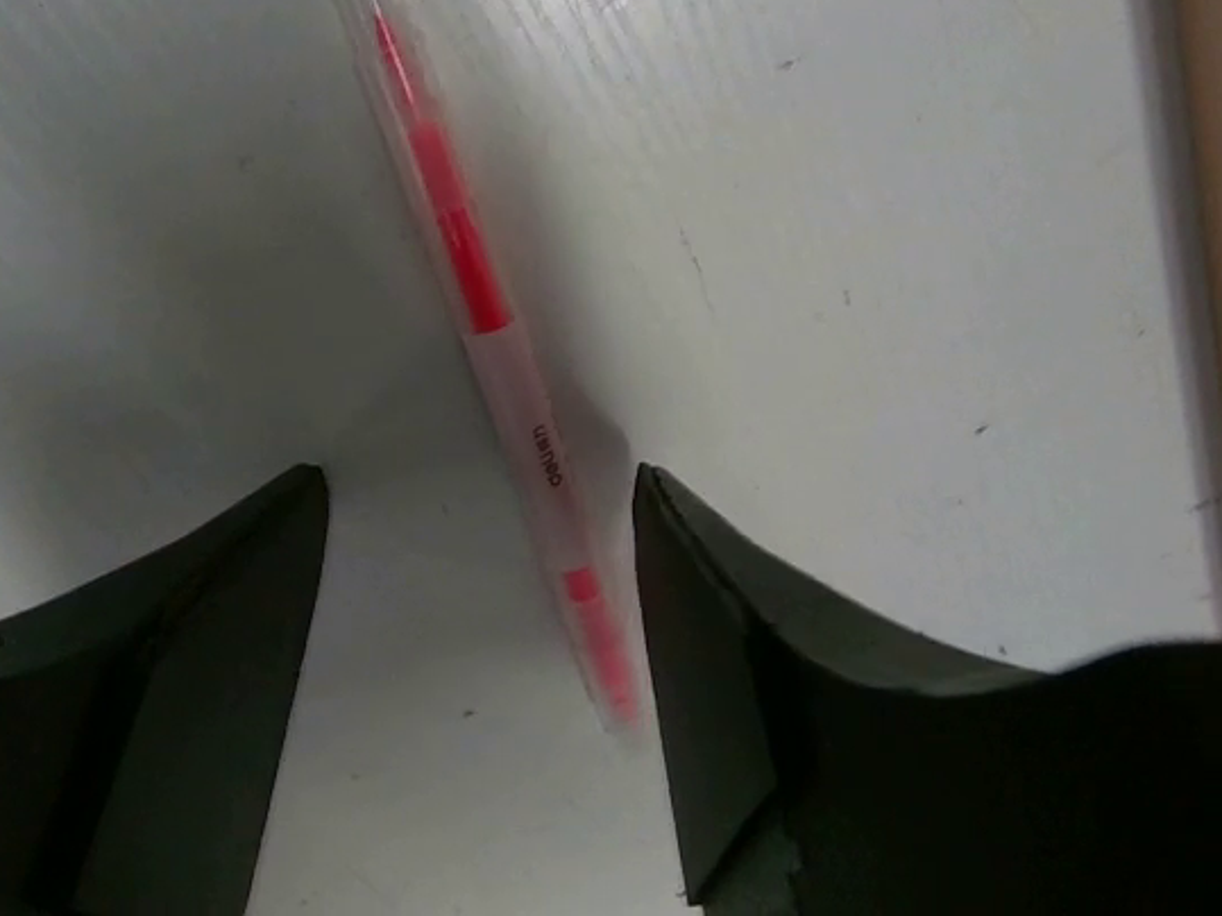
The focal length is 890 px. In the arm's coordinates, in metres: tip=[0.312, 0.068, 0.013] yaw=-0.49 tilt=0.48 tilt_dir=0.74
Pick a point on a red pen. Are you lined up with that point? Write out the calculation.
Red pen: pixel (386, 48)
Going straight down, the gripper lands at: (474, 473)
Error right in the picture ≈ -0.013 m
Error up in the picture ≈ 0.068 m
Picture right, in the arm's axes = (cos(yaw), sin(yaw)) = (cos(-0.49), sin(-0.49)) = (0.882, -0.471)
Picture up, in the arm's axes = (-sin(yaw), cos(yaw)) = (0.471, 0.882)
Move = error right * picture right + error up * picture up = -0.013 * (0.882, -0.471) + 0.068 * (0.471, 0.882) = (0.021, 0.066) m
Goal = tip + move = (0.312, 0.068) + (0.021, 0.066) = (0.333, 0.134) m
Length of the move = sqrt(0.021^2 + 0.066^2) = 0.069 m
Lined up (within 0.02 m)? 0.069 >= 0.02, so no
